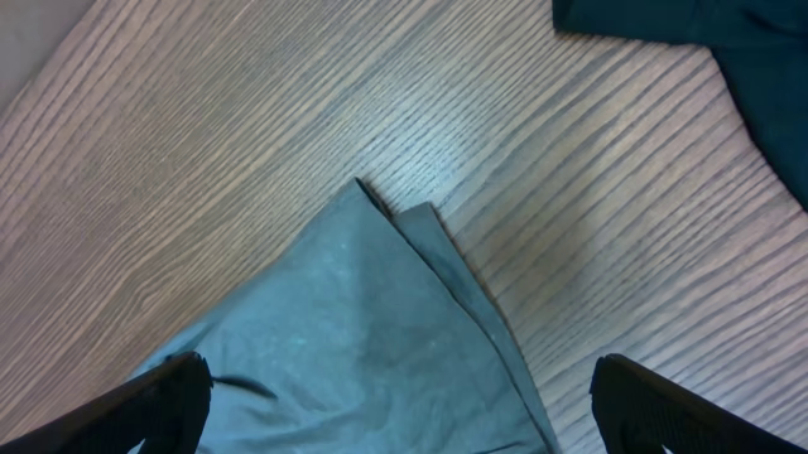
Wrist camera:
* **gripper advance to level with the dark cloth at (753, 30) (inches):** 6
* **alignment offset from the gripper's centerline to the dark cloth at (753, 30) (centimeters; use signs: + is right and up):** (+18, +8)
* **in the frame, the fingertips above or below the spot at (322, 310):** below
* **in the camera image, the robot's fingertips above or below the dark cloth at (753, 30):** below
